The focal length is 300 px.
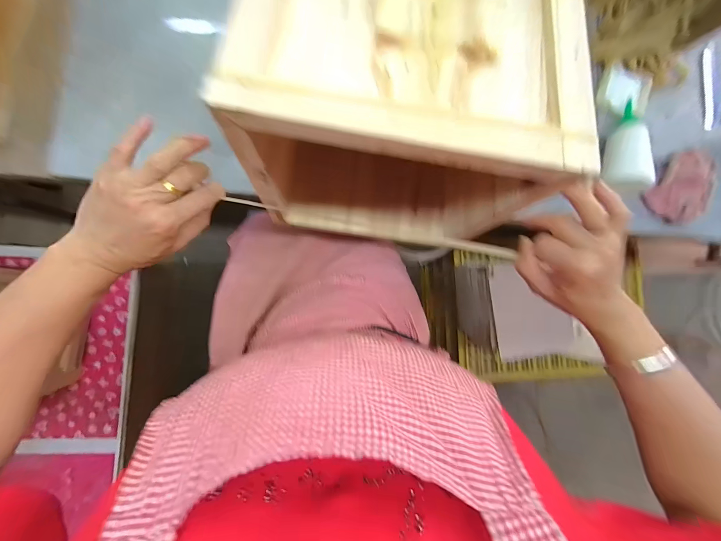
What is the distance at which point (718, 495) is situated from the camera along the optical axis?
262 mm

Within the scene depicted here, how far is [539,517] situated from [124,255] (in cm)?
36.9

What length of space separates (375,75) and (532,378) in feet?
3.10

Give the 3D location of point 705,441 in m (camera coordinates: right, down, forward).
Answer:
(0.311, 0.154, 0.274)

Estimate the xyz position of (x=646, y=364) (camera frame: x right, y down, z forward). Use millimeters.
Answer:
(285, 94, 303)

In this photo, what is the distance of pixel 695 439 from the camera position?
27.9 cm

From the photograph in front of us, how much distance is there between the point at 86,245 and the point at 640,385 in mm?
543

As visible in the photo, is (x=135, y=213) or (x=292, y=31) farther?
(x=135, y=213)

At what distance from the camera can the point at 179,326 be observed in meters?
1.03

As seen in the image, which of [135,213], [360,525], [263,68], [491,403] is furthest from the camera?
[135,213]

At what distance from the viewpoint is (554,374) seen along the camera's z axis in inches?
34.47

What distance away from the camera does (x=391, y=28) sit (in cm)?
21.9

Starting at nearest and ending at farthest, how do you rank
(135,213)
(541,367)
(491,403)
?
(491,403), (135,213), (541,367)

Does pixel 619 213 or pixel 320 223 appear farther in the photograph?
pixel 320 223

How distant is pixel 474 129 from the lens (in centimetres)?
21.2

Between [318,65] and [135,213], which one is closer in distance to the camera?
[318,65]

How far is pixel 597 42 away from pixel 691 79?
18.7cm

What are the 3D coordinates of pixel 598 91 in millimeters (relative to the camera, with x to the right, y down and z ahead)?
(389, -291, 496)

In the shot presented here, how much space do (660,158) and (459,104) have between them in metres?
0.52

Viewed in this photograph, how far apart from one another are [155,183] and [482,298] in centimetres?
64.4

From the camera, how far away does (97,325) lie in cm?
63.5

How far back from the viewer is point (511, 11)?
23.2 cm

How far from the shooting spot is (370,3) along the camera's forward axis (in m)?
0.22
